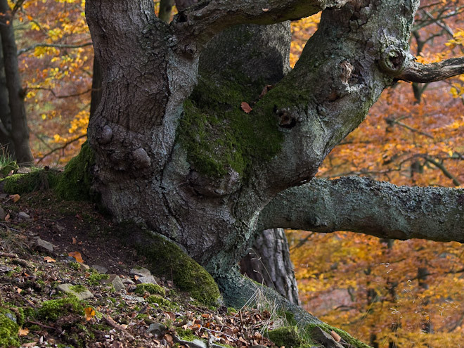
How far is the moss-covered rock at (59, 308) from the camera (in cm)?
527.0
